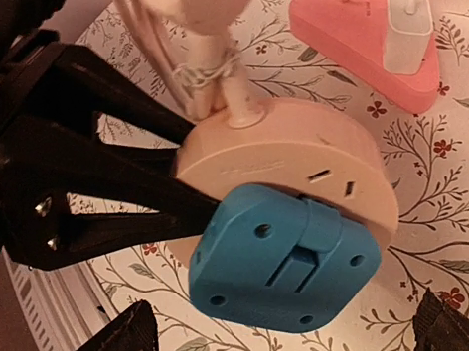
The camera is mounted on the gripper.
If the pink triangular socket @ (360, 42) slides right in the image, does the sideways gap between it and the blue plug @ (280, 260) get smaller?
No.
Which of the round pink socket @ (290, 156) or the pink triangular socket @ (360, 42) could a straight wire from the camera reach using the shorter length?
The round pink socket.
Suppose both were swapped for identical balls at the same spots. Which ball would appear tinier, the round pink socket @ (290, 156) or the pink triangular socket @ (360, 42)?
The pink triangular socket.
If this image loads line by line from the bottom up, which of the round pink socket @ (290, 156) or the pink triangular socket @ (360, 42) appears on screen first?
The round pink socket.
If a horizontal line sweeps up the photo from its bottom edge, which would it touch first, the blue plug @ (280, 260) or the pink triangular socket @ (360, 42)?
The blue plug.
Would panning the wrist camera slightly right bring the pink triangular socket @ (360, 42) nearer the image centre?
Yes.
